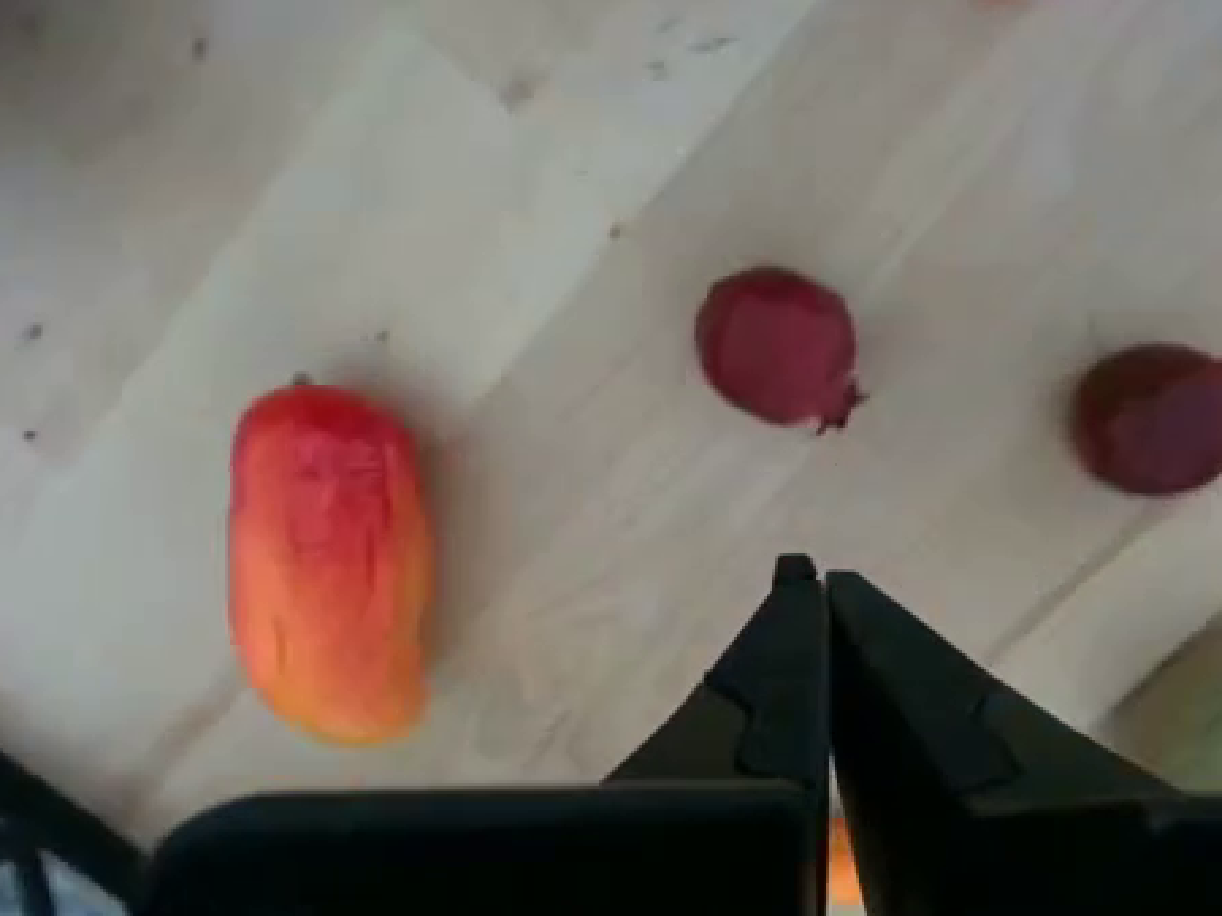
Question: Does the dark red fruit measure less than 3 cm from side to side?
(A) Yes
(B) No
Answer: B

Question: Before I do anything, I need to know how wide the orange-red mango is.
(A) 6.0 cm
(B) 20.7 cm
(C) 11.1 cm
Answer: A

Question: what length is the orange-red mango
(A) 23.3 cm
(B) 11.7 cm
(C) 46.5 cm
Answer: B

